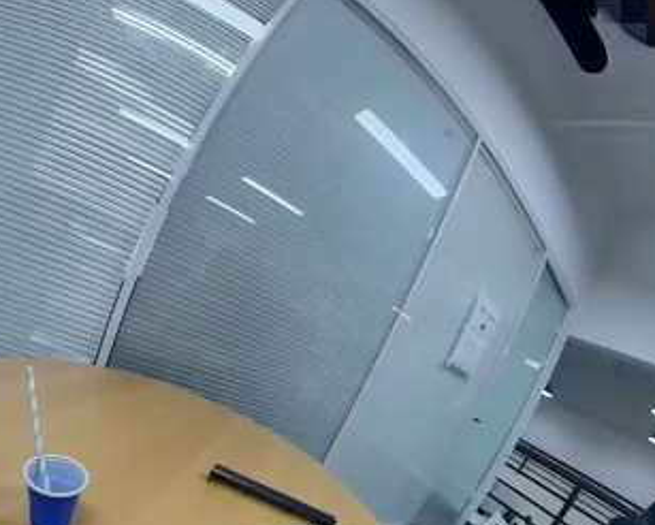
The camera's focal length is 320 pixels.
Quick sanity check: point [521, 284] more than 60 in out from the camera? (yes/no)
yes
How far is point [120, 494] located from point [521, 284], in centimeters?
Somewhere around 241.9 cm.
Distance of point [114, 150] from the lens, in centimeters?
It's 91.8 cm away.
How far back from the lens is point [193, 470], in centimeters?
Roughly 49.1 cm from the viewpoint.
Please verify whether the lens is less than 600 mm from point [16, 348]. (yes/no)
no
